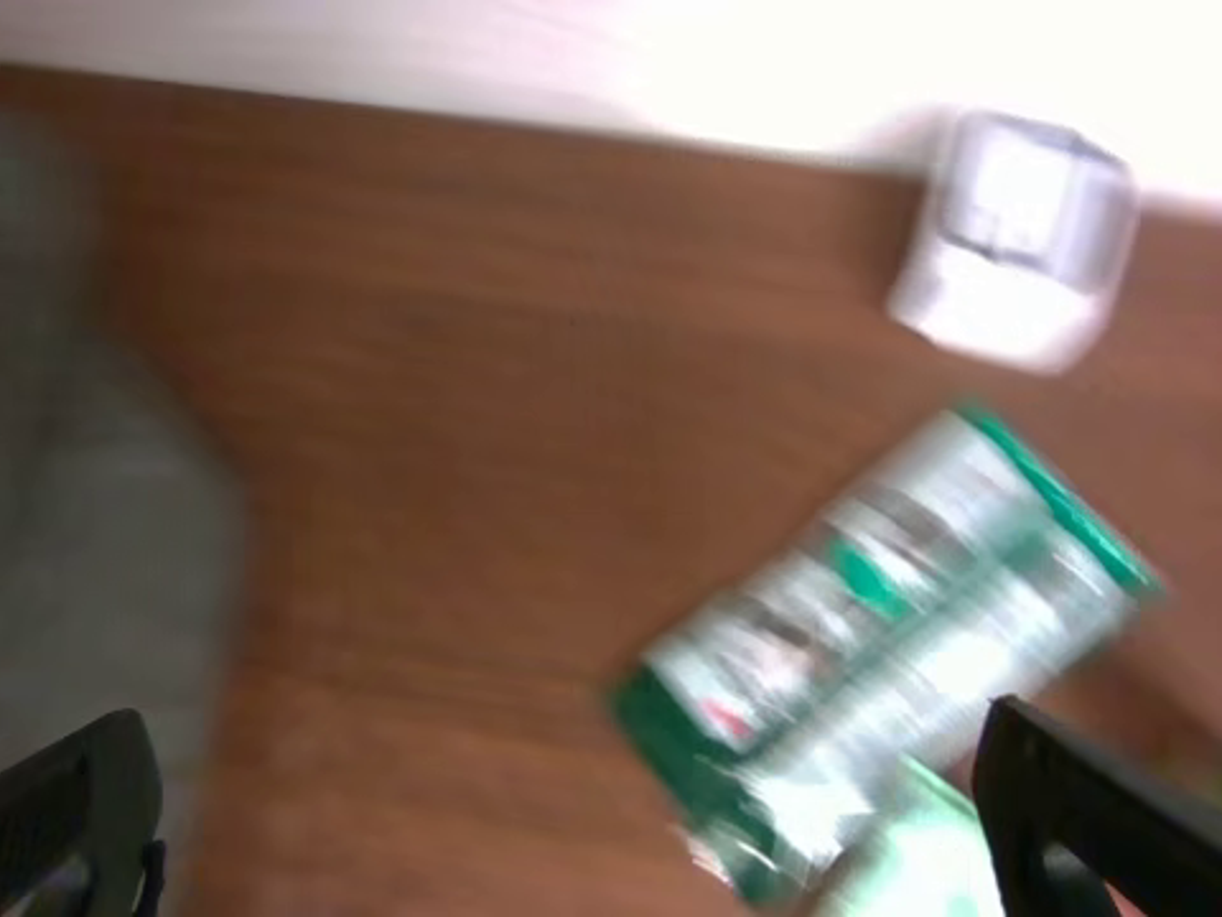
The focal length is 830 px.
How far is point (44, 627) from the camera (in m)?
0.45
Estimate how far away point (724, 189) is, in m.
0.56
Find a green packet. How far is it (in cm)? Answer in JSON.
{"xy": [958, 582], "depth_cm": 46.1}
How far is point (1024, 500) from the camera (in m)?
0.48
